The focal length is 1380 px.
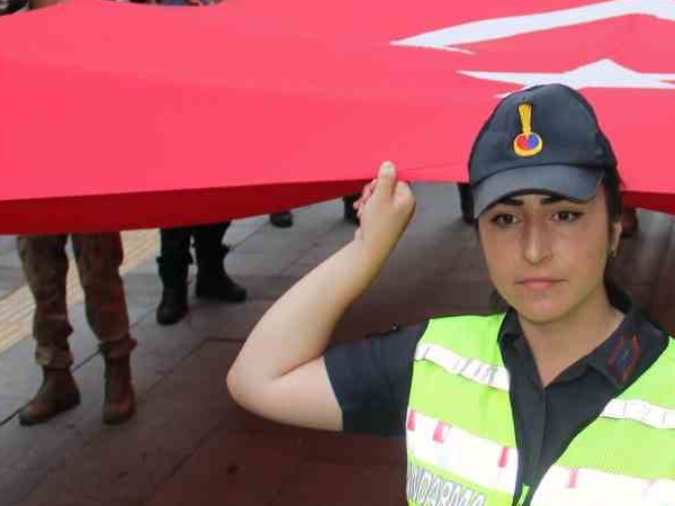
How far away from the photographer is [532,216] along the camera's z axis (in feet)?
6.40

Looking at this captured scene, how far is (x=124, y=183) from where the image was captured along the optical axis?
3130 millimetres

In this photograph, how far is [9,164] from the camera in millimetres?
3284

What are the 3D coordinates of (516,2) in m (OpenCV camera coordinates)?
(0.69, -0.97, 5.25)

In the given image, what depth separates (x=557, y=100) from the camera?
1983mm

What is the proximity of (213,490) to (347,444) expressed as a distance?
60cm

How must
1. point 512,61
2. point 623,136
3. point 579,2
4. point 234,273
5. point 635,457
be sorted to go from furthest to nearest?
point 234,273 → point 579,2 → point 512,61 → point 623,136 → point 635,457

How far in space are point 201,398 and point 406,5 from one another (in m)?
1.99

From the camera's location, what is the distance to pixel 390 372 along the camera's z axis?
2193 millimetres

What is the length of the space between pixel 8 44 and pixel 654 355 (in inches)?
109

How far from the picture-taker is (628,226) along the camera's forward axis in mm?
7611

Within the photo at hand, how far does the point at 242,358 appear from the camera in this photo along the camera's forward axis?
2321 millimetres

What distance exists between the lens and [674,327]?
6606mm

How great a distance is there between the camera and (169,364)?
668 cm

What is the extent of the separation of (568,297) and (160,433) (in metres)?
4.13

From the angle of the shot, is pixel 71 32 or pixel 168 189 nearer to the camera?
pixel 168 189

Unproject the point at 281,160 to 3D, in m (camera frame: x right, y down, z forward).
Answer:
(-0.12, -0.21, 3.19)

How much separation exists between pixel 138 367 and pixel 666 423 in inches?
197

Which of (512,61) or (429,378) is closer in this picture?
(429,378)

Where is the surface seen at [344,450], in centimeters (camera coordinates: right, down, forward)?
(4, 77, 555)

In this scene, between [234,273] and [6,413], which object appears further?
[234,273]

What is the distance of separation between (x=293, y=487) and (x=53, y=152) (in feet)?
7.46

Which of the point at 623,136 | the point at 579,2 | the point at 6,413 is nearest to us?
the point at 623,136
